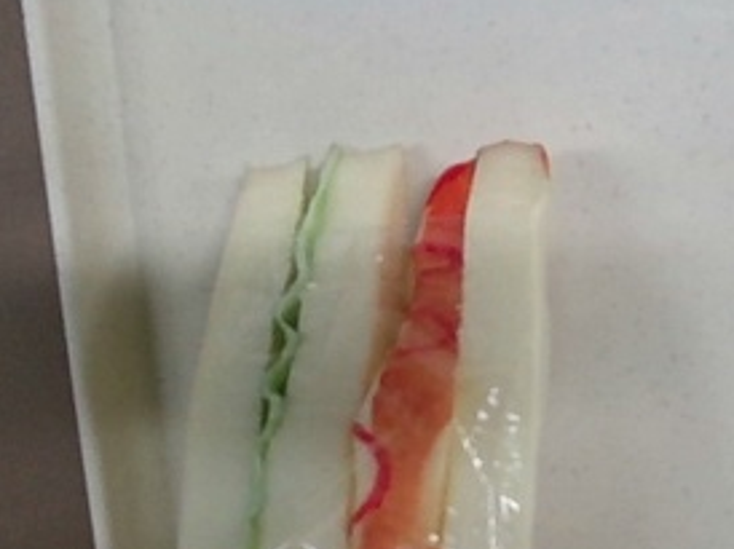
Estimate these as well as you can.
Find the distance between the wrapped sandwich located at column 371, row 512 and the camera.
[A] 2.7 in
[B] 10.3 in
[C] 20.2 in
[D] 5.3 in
D
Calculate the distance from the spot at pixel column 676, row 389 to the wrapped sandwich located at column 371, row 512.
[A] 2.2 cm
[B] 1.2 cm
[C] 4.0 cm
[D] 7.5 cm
D
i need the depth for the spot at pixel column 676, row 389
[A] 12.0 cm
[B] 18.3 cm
B
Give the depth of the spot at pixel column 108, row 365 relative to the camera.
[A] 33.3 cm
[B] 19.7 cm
B
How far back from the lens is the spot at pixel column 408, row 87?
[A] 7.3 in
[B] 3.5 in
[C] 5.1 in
A
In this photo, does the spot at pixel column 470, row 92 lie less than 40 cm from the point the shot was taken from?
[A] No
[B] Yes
B
